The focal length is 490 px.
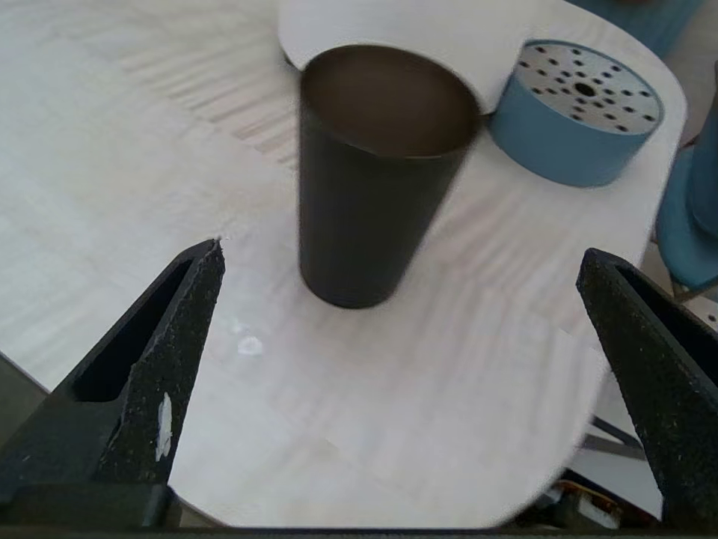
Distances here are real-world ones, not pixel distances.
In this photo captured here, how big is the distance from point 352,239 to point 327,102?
63mm

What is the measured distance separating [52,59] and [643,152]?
0.49 metres

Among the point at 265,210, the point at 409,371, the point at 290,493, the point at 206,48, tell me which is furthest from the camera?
the point at 206,48

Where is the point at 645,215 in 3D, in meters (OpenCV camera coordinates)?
(0.217, -0.040, 0.369)

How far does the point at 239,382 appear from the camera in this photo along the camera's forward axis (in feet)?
0.79

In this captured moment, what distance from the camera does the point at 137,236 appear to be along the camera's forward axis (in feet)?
0.93

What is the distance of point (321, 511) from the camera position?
209mm

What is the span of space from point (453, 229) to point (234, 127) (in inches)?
6.84

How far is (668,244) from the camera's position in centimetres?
94.5

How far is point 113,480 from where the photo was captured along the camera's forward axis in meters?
0.07

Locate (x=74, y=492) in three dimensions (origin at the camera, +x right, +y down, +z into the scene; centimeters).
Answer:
(-3.8, 3.0, 6.5)

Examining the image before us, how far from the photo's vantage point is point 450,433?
24.3cm

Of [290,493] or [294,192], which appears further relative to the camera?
[294,192]

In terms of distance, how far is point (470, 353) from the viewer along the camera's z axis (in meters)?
0.27

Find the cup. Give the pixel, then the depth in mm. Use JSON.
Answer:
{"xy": [372, 172], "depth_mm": 187}

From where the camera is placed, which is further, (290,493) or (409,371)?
(409,371)

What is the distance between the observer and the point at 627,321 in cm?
10.5

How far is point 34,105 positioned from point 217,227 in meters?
0.17
